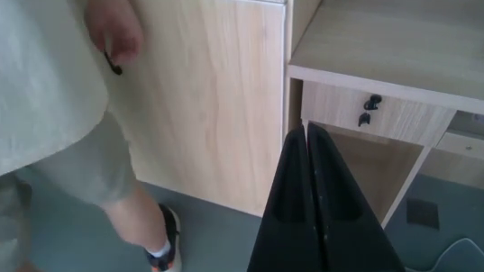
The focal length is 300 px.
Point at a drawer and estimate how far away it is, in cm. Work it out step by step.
Position in the image: (407, 121)
Endpoints: (303, 100), (445, 128)
Size in pixels = sqrt((445 - 303)^2 + (128 - 100)^2) = 145 px
Actual size: about 28.0 cm
Distance from the camera = focal length * actual size / size in pixels = 300 * 28.0 / 145 = 57.9 cm
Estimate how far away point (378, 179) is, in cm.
104.4
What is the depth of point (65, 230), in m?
1.005
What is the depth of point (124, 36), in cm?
52.9
